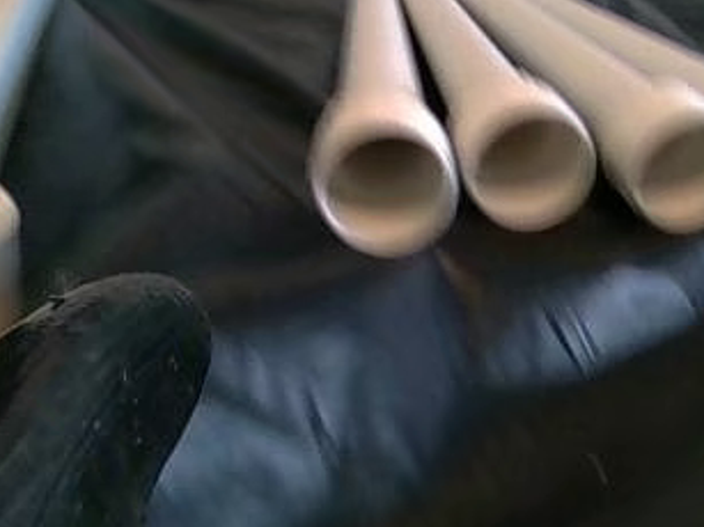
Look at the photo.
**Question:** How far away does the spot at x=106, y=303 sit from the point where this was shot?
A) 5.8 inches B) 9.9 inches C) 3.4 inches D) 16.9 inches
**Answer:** C

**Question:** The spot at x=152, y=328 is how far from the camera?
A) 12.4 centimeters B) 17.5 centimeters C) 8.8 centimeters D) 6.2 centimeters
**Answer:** C

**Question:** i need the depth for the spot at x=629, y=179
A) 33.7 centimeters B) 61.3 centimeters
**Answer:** A

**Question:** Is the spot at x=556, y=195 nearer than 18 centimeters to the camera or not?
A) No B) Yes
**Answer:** A

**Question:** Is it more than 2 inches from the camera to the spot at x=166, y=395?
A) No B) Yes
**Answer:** B

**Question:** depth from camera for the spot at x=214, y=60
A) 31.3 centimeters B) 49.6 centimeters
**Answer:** B

